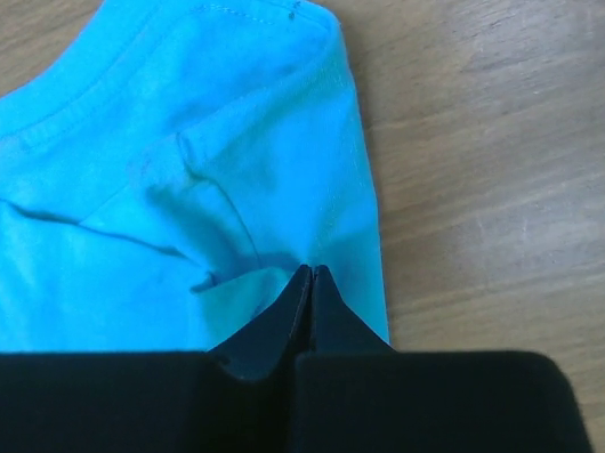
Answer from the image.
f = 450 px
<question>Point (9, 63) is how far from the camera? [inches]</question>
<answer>6.5 inches</answer>
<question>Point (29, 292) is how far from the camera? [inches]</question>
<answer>7.5 inches</answer>
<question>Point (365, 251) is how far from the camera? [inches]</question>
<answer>6.0 inches</answer>
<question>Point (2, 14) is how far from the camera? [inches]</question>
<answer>6.3 inches</answer>
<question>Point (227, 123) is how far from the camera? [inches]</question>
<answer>5.1 inches</answer>
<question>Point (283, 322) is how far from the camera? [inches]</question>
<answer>3.8 inches</answer>
